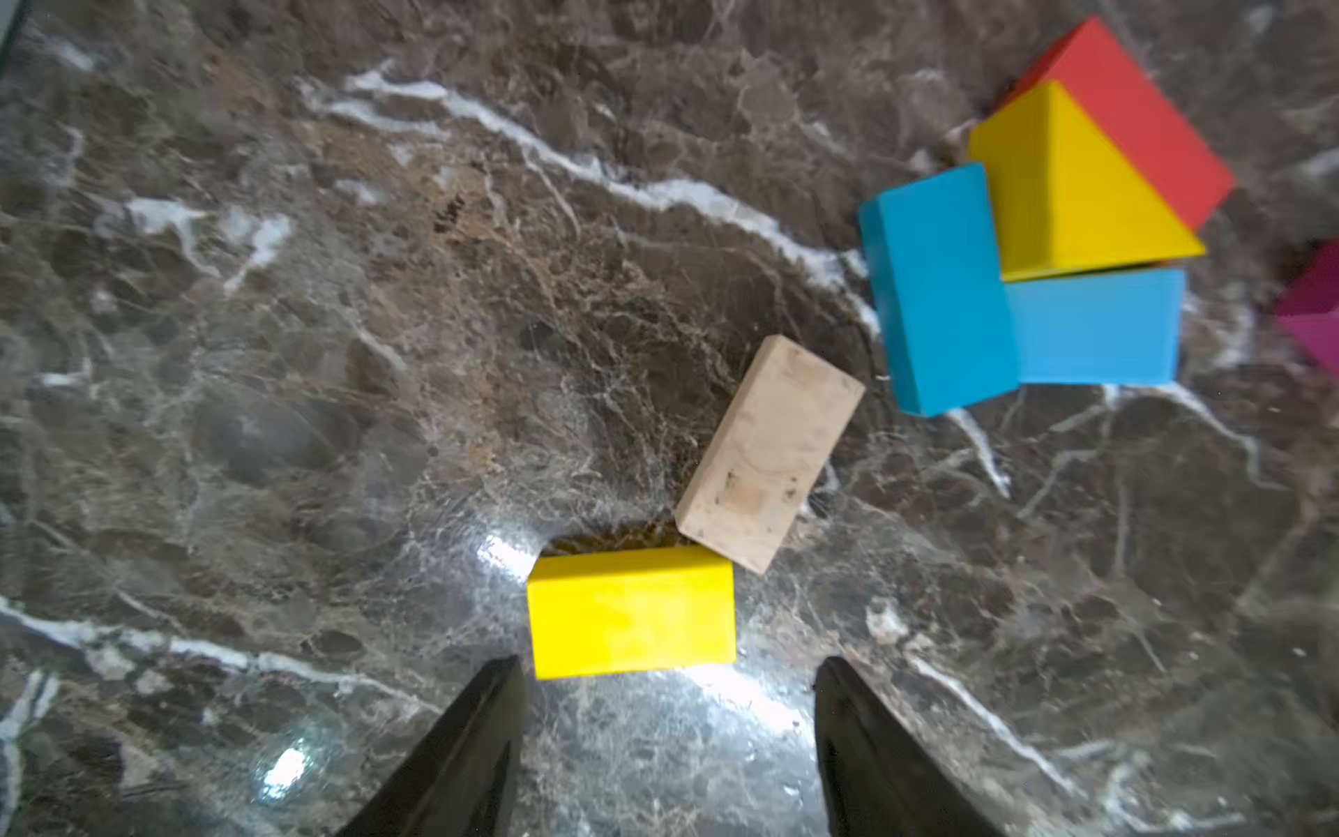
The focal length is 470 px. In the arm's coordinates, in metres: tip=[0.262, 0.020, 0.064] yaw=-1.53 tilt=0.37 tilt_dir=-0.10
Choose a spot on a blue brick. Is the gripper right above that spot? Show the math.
Blue brick: pixel (939, 290)
Where the gripper would land: (657, 587)
Gap right in the image ≈ 0.077 m
Gap up in the image ≈ 0.079 m
Image right, in the arm's axes = (cos(yaw), sin(yaw)) = (cos(-1.53), sin(-1.53)) = (0.041, -0.999)
Image up, in the arm's axes = (-sin(yaw), cos(yaw)) = (0.999, 0.041)
Move = gap right * image right + gap up * image up = 0.077 * (0.041, -0.999) + 0.079 * (0.999, 0.041) = (0.082, -0.074) m
Goal = tip + move = (0.262, 0.020) + (0.082, -0.074) = (0.344, -0.054) m
Length of the move = sqrt(0.082^2 + (-0.074)^2) = 0.110 m
Lined up (within 0.02 m)? 0.110 >= 0.02, so no
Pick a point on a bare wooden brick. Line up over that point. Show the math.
Bare wooden brick: pixel (771, 452)
Where the gripper would land: (657, 587)
Gap right in the image ≈ 0.033 m
Gap up in the image ≈ 0.037 m
Image right, in the arm's axes = (cos(yaw), sin(yaw)) = (cos(-1.53), sin(-1.53)) = (0.041, -0.999)
Image up, in the arm's axes = (-sin(yaw), cos(yaw)) = (0.999, 0.041)
Move = gap right * image right + gap up * image up = 0.033 * (0.041, -0.999) + 0.037 * (0.999, 0.041) = (0.038, -0.031) m
Goal = tip + move = (0.262, 0.020) + (0.038, -0.031) = (0.300, -0.011) m
Length of the move = sqrt(0.038^2 + (-0.031)^2) = 0.049 m
Lined up before the move (within 0.02 m)? 0.049 >= 0.02, so no
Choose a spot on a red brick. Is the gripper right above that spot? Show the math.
Red brick: pixel (1137, 116)
Where the gripper would land: (657, 587)
Gap right in the image ≈ 0.128 m
Gap up in the image ≈ 0.121 m
Image right, in the arm's axes = (cos(yaw), sin(yaw)) = (cos(-1.53), sin(-1.53)) = (0.041, -0.999)
Image up, in the arm's axes = (-sin(yaw), cos(yaw)) = (0.999, 0.041)
Move = gap right * image right + gap up * image up = 0.128 * (0.041, -0.999) + 0.121 * (0.999, 0.041) = (0.126, -0.123) m
Goal = tip + move = (0.262, 0.020) + (0.126, -0.123) = (0.388, -0.103) m
Length of the move = sqrt(0.126^2 + (-0.123)^2) = 0.176 m
Lined up (within 0.02 m)? 0.176 >= 0.02, so no
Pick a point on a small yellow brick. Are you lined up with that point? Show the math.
Small yellow brick: pixel (630, 612)
Where the gripper would land: (657, 587)
Gap right in the image ≈ -0.008 m
Gap up in the image ≈ -0.008 m
Image right, in the arm's axes = (cos(yaw), sin(yaw)) = (cos(-1.53), sin(-1.53)) = (0.041, -0.999)
Image up, in the arm's axes = (-sin(yaw), cos(yaw)) = (0.999, 0.041)
Move = gap right * image right + gap up * image up = -0.008 * (0.041, -0.999) + (-0.008) * (0.999, 0.041) = (-0.008, 0.008) m
Goal = tip + move = (0.262, 0.020) + (-0.008, 0.008) = (0.254, 0.028) m
Length of the move = sqrt((-0.008)^2 + 0.008^2) = 0.011 m
Lined up (within 0.02 m)? 0.011 < 0.02, so yes
